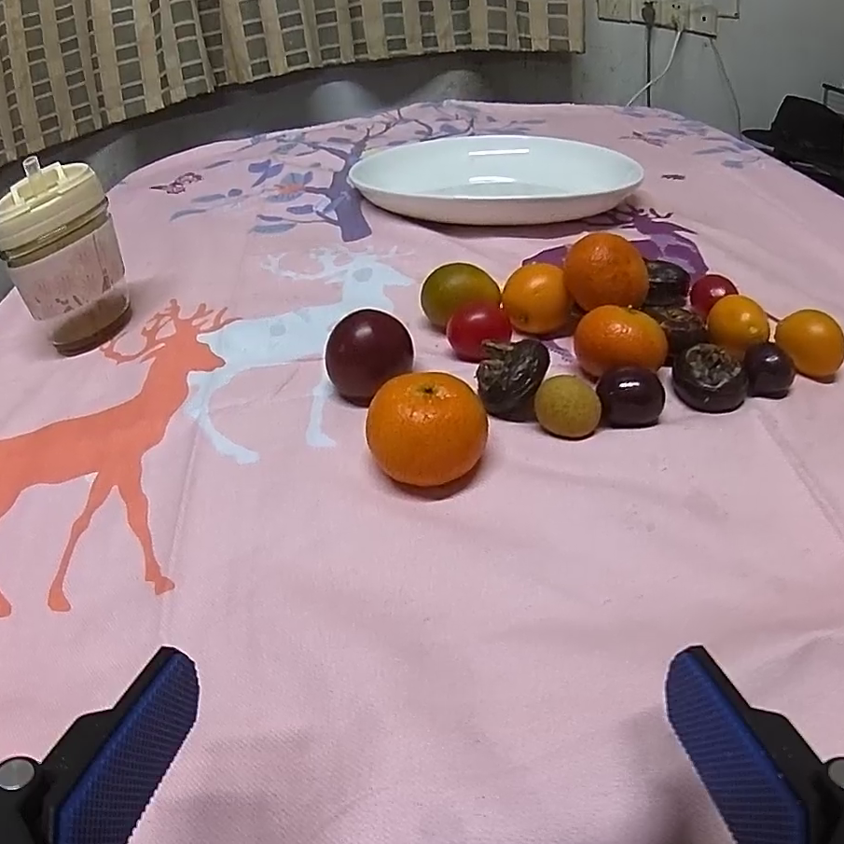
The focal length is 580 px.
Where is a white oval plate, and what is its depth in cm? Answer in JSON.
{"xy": [492, 177], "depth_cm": 49.4}
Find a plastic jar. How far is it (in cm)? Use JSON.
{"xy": [52, 223], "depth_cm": 26.5}
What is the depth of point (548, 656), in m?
0.161
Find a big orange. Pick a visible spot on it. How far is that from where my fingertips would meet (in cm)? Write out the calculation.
Where the fingertips would meet: at (429, 644), depth: about 13.1 cm
Big orange: at (425, 422), depth: about 19.9 cm
Ahead = object depth - fingertip depth = 19.9 - 13.1 = 6.8 cm
Right of the fingertips: about -0.2 cm
Down from the fingertips: about -6.0 cm
Total distance = sqrt(ahead^2 + right^2 + down^2) = sqrt(6.8^2 + (-0.2)^2 + (-6.0)^2) = 9.1 cm
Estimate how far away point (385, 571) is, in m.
0.192
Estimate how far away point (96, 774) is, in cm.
6.7
